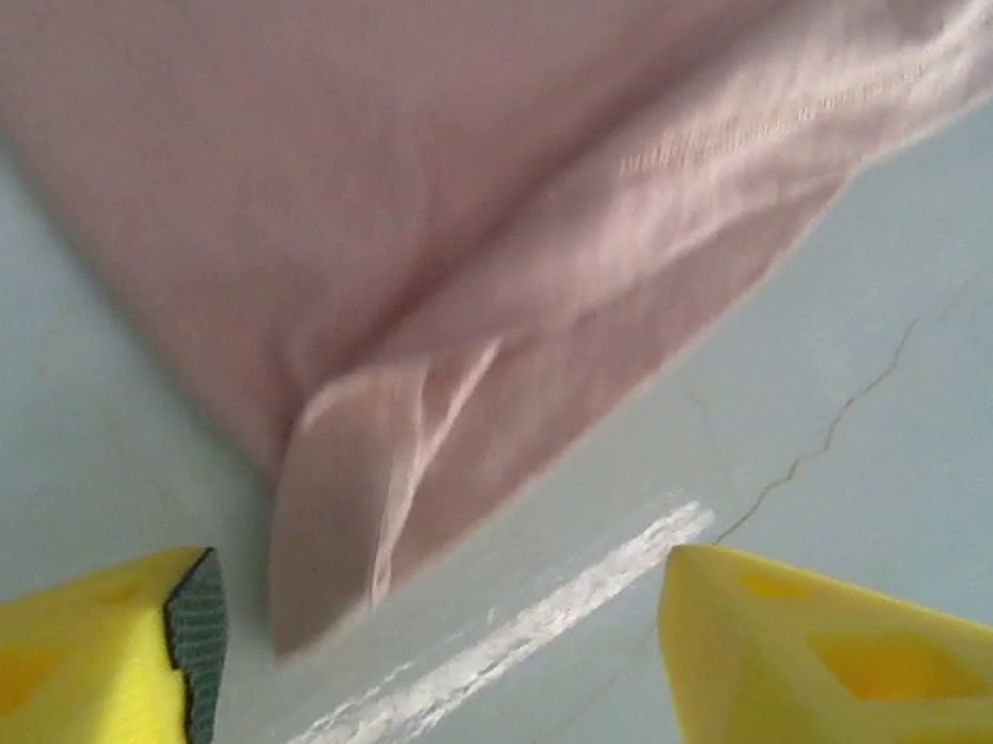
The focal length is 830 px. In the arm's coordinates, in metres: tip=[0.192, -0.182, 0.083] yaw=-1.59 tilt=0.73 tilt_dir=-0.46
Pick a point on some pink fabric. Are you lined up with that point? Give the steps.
Pink fabric: at (423, 91)
Where the gripper would land if it went straight down: (315, 535)
Offset right in the picture ≈ 0.021 m
Offset up in the picture ≈ 0.090 m
Picture right, in the arm's axes = (cos(yaw), sin(yaw)) = (cos(-1.59), sin(-1.59)) = (-0.019, -1.000)
Picture up, in the arm's axes = (-sin(yaw), cos(yaw)) = (1.000, -0.019)
Move = offset right · picture right + offset up · picture up = 0.021 · (-0.019, -1.000) + 0.090 · (1.000, -0.019) = (0.090, -0.023) m
Target = tip + move = (0.192, -0.182) + (0.090, -0.023) = (0.282, -0.205) m
Length of the move = √(0.090² + (-0.023)²) = 0.093 m
Lined up (within 0.02 m)? 0.093 ≥ 0.02, so no
